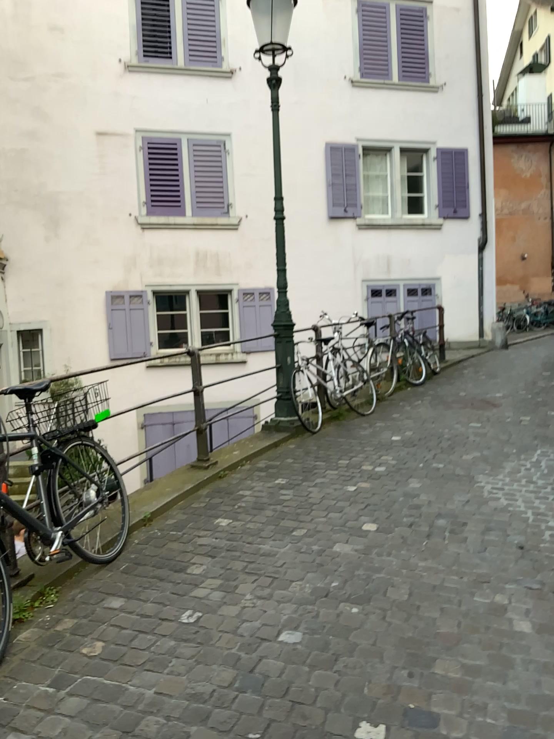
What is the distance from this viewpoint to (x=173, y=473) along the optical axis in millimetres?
4844

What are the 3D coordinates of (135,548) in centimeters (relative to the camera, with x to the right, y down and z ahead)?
(-79, 100, 342)

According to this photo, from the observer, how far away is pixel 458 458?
4828mm

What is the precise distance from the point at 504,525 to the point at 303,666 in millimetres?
1745

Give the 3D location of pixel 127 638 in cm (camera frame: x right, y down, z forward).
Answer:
(-62, 111, 255)

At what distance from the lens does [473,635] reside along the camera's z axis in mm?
2498

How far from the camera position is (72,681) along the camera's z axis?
2289mm

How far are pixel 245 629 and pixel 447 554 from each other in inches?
47.6

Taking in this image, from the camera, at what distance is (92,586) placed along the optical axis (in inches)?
118

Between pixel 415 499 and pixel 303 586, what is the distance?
136 cm

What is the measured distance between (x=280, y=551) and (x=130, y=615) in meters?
0.92

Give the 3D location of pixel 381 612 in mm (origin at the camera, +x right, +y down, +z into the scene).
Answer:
(447, 1065, 2695)

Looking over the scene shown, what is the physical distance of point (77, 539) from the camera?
11.3ft

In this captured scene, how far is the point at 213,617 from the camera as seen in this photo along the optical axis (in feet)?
8.81

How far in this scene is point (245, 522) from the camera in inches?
149

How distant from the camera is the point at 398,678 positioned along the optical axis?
224 cm
